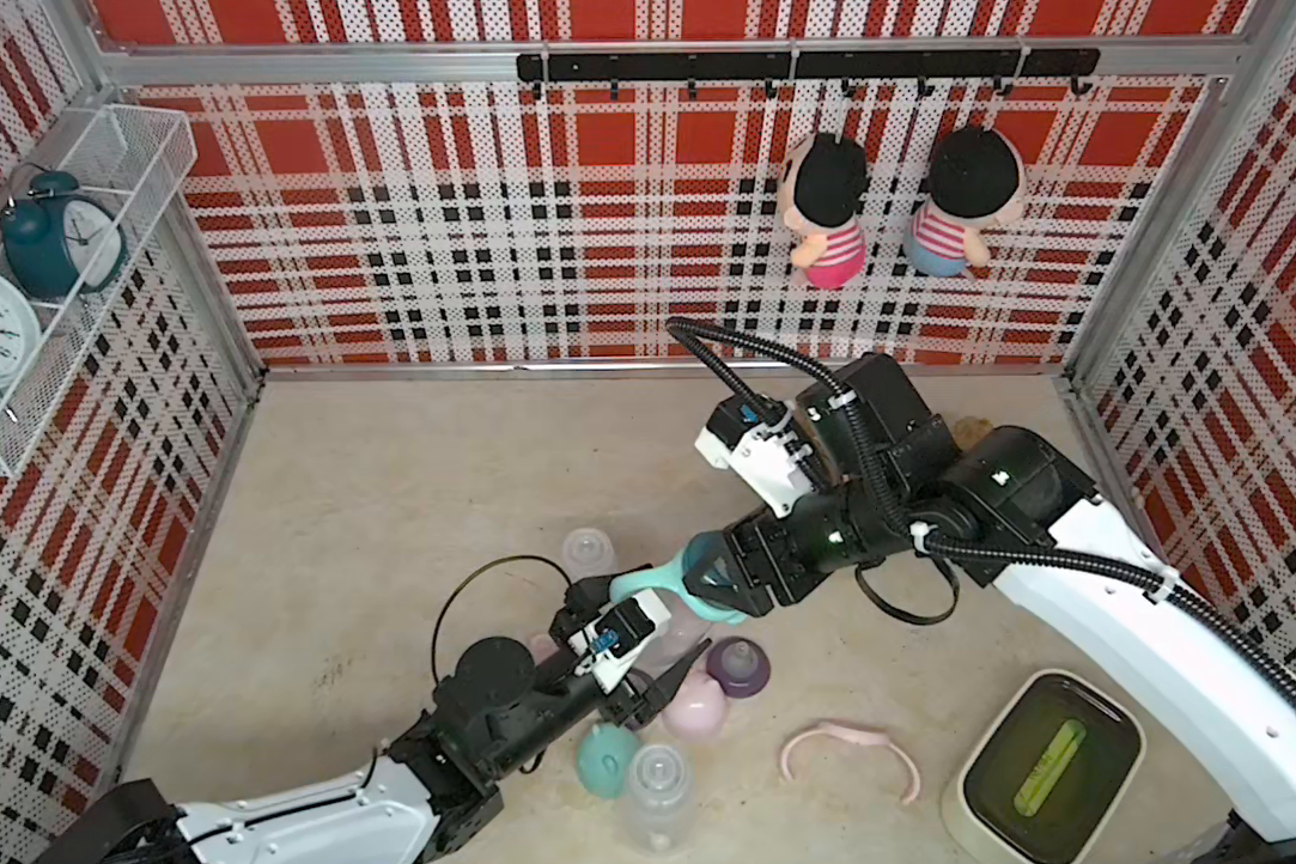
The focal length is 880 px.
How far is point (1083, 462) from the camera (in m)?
1.150
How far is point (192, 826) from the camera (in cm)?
47.3
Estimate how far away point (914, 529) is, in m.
0.484
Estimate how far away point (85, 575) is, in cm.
91.6
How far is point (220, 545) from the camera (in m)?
1.068
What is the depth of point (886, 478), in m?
0.521
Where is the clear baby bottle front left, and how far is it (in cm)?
(658, 772), 74.6 cm
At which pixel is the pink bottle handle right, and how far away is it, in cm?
(851, 734), 84.9 cm
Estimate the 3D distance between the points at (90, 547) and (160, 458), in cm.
16.8
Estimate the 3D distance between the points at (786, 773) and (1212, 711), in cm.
49.0
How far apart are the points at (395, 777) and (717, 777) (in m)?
0.387
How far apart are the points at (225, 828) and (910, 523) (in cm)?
41.7
